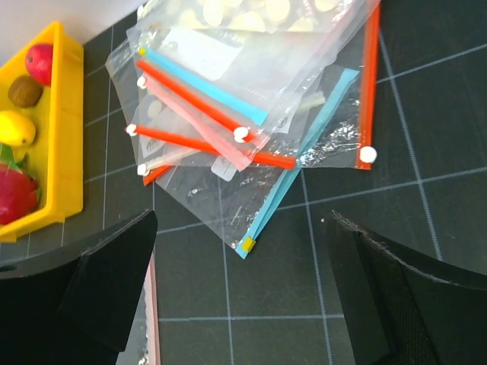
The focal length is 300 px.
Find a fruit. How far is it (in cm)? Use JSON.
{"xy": [39, 55], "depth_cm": 52.3}
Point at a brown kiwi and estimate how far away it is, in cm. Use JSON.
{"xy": [26, 90], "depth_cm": 59.4}
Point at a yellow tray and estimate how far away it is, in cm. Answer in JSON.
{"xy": [55, 156], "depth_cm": 44.8}
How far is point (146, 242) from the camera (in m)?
0.117
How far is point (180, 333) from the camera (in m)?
0.346
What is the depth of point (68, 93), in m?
0.507
